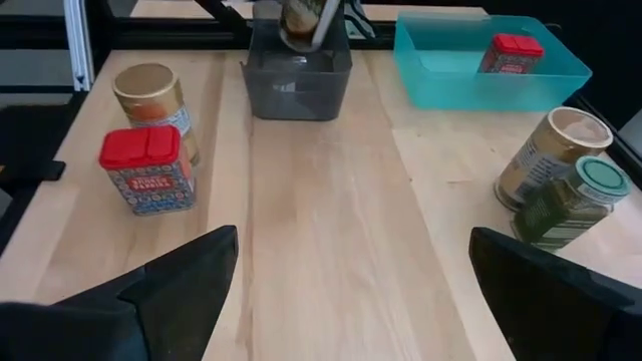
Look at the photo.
1. Gripper pointing at the grey bin at (295, 80) with under 30 millimetres of offset from its axis? Yes or no?
No
2. Tell me the along-axis distance from the gripper's tips to the red blocky spice tin at (145, 164). Reply in plain English.
It's 180 millimetres.
3. With respect to the gripper, is the green-lidded spice jar at (569, 205) located on the left or on the right? Reply in plain English.
I'd say right.
4. How far do the arm's fingertips sit from the green lid at (605, 187)? Reply in plain English.
That's about 275 millimetres.
5. 400 millimetres forward along the gripper axis — would that still leave it short of the grey bin at (295, 80)? Yes or no?
No
6. fingertips to the green-lidded spice jar at (569, 205), forward component along the gripper's pointing direction only? Reply in plain English.
167 millimetres more.
